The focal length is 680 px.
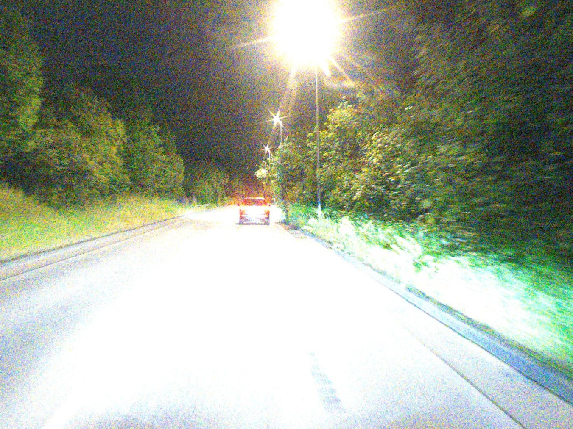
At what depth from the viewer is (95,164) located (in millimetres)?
25823

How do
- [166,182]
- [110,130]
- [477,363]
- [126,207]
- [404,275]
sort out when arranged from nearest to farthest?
1. [477,363]
2. [404,275]
3. [110,130]
4. [126,207]
5. [166,182]

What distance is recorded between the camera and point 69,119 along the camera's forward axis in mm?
29275

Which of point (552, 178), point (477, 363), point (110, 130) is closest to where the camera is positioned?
point (477, 363)

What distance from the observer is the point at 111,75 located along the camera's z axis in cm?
4046

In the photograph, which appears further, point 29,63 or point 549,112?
point 29,63

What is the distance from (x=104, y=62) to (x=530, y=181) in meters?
37.2

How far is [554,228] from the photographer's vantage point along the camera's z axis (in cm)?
670

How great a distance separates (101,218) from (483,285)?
67.5 feet

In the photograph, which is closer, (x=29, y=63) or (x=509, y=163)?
(x=509, y=163)

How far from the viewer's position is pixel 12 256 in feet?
49.1

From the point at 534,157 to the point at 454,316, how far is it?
2.46m

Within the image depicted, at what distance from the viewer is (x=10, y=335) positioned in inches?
295

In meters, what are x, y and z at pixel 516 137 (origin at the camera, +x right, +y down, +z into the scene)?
(3.39, -1.08, 10.20)

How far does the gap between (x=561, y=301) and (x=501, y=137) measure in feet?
16.9

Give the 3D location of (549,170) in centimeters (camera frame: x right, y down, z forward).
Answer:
(337, -55, 888)

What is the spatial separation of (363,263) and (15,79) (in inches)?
398

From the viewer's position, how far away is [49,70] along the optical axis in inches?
737

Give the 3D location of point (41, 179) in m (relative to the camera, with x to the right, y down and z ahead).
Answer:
(-8.79, -1.20, 24.31)

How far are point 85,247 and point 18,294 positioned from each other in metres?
10.4

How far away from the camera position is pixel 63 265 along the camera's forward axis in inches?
597

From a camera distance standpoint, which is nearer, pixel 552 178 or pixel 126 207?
pixel 552 178

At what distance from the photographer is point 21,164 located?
24.0 meters
